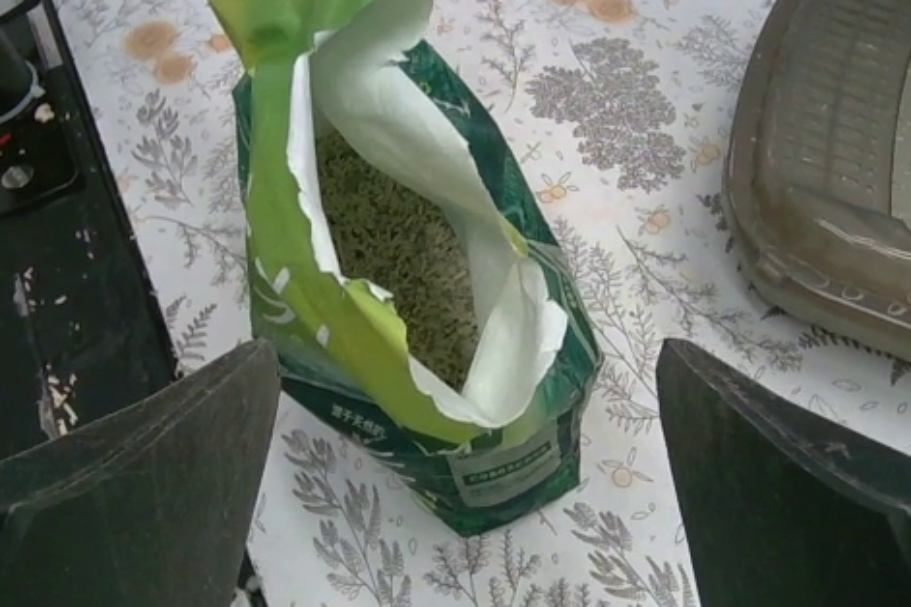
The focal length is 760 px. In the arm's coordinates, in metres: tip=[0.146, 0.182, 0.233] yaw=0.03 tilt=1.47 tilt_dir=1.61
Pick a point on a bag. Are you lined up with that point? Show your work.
Bag: at (322, 8)
Spot straight below the gripper: (479, 413)
Error right in the picture: about -0.040 m
Error up in the picture: about 0.099 m
Picture right, in the arm's axes = (cos(yaw), sin(yaw)) = (cos(0.03), sin(0.03)) = (1.000, 0.030)
Picture up, in the arm's axes = (-sin(yaw), cos(yaw)) = (-0.030, 1.000)
Move = error right * picture right + error up * picture up = -0.040 * (1.000, 0.030) + 0.099 * (-0.030, 1.000) = (-0.043, 0.098) m
Target = tip + move = (0.146, 0.182) + (-0.043, 0.098) = (0.103, 0.280) m
Distance to move = sqrt((-0.043)^2 + 0.098^2) = 0.107 m
Lined up (within 0.02 m)? 0.107 >= 0.02, so no
